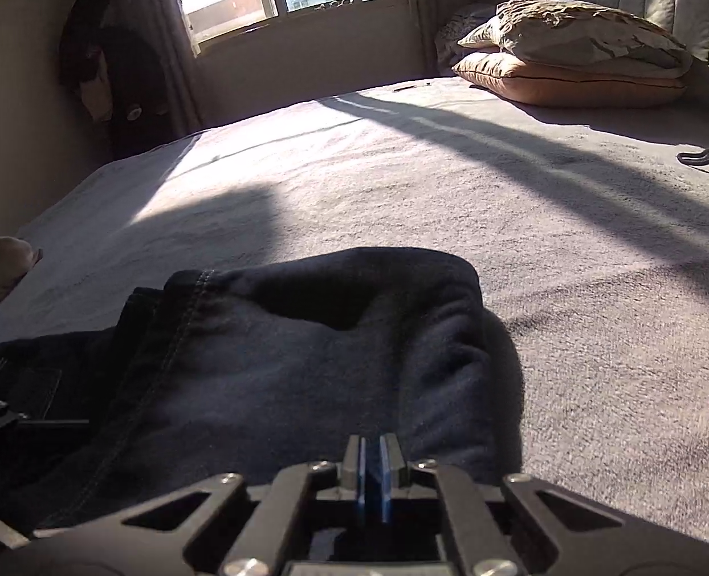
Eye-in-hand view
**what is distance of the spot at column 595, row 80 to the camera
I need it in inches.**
25.0 inches

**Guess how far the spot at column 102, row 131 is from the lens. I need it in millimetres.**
2302 millimetres

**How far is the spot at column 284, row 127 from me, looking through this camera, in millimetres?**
1096 millimetres

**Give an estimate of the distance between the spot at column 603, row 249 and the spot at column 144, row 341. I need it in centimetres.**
32.4 centimetres

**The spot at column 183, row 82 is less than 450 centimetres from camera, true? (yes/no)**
Yes

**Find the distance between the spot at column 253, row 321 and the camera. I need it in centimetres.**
24.6 centimetres

